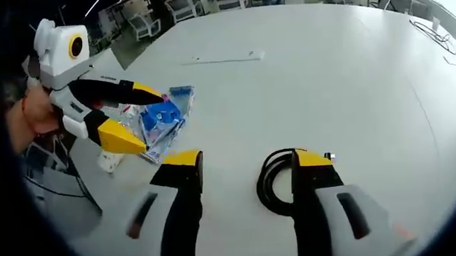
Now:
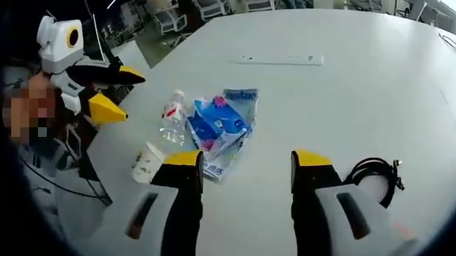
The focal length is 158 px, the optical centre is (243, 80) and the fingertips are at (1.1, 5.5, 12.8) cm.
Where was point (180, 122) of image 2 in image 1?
[134, 117]
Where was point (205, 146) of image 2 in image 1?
[148, 136]
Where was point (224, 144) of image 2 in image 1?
[161, 133]
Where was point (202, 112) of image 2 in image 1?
[149, 108]
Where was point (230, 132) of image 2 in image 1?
[166, 123]
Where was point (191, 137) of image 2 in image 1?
[141, 129]
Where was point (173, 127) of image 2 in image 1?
[127, 121]
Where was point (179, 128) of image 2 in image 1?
[132, 122]
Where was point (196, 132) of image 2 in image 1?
[144, 125]
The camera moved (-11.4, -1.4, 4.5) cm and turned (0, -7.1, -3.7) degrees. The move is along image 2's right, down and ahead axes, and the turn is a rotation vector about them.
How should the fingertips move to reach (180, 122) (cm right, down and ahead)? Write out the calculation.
Same point in image 1: (134, 117)
Lens distortion: too large to triangulate
Depth ~ 32.9 cm
Right of the camera ~ -14.4 cm
Down from the camera ~ 9.5 cm
Offset = (right, down, depth) - fingertips = (-14.4, 9.5, 32.9) - (1.1, 5.5, 12.8) = (-15.5, 4.0, 20.1) cm
Is that point where the fingertips would close? no
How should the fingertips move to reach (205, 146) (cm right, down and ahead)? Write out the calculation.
Same point in image 1: (148, 136)
Lens distortion: too large to triangulate
Depth ~ 28.1 cm
Right of the camera ~ -7.5 cm
Down from the camera ~ 12.9 cm
Offset = (right, down, depth) - fingertips = (-7.5, 12.9, 28.1) - (1.1, 5.5, 12.8) = (-8.6, 7.4, 15.3) cm
Is that point where the fingertips would close? no
